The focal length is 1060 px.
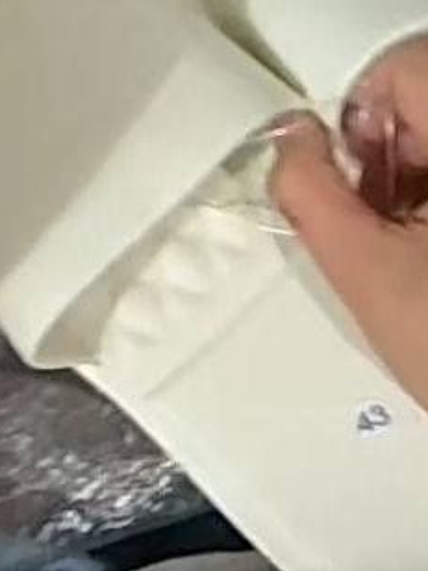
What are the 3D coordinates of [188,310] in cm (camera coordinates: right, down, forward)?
(-0.8, 0.8, 34.4)

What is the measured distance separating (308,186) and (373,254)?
0.087 ft

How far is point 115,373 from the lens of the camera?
1.151 ft

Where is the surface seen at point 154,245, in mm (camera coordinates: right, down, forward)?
(-19, -13, 342)

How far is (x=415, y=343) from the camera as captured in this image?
29.8 cm

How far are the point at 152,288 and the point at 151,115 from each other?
6.7 cm

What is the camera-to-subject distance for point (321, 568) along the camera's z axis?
349mm

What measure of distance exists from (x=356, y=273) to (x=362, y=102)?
4.8cm

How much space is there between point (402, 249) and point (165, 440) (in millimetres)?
110

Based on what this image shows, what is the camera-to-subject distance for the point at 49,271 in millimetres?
305

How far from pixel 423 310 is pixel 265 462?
8.4cm

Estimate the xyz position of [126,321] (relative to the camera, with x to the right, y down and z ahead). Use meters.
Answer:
(-0.028, 0.011, 0.346)

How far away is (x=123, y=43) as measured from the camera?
0.311 metres

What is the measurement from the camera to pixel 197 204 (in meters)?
0.341

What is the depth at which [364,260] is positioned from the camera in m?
0.294

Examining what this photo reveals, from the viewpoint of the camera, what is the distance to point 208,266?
13.48 inches

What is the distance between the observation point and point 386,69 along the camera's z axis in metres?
0.290

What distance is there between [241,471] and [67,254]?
9.6 cm
